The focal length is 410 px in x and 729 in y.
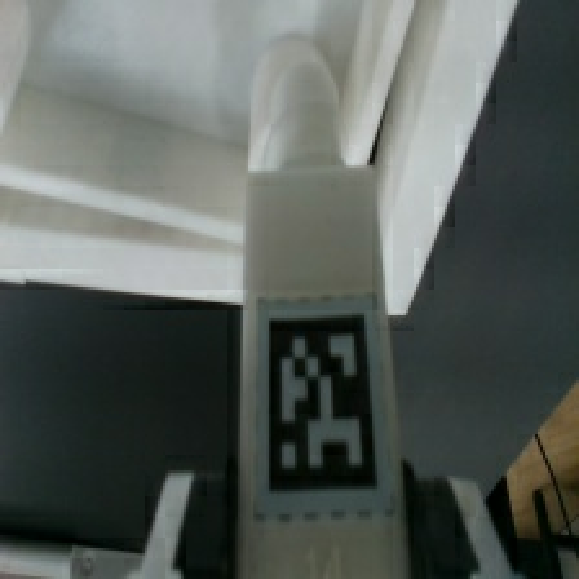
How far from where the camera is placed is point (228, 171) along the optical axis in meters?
0.163

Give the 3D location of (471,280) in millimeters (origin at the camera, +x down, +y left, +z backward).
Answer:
(-1, -99, -228)

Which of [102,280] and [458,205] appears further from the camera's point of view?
[458,205]

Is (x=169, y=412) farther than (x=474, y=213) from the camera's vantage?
Yes

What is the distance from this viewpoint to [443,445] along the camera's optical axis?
0.327 m

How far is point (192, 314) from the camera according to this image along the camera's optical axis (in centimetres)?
24.1

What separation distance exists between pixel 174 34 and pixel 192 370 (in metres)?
0.147

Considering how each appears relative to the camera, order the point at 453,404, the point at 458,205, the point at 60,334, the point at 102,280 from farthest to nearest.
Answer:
the point at 453,404
the point at 60,334
the point at 458,205
the point at 102,280

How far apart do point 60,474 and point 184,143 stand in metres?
0.269

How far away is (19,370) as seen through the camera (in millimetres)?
270

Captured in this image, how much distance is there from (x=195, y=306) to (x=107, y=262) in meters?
0.070

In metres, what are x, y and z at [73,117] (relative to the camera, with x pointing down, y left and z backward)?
(-0.038, 0.088, -0.164)

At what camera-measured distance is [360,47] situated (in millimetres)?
145

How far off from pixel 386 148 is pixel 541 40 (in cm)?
6.4

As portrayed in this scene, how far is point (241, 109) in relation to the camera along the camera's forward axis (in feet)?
0.549

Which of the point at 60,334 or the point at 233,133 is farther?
the point at 60,334

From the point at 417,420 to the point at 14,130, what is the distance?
26.5 cm

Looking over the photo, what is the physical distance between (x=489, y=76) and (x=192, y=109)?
0.110 meters

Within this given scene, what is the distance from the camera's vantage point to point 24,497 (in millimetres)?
374

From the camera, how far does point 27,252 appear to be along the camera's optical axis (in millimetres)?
168

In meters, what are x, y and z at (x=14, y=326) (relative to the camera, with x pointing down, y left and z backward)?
(0.014, 0.168, -0.246)

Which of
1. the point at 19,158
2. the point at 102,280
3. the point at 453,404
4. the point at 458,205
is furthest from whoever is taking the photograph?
the point at 453,404

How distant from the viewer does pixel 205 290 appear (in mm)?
180
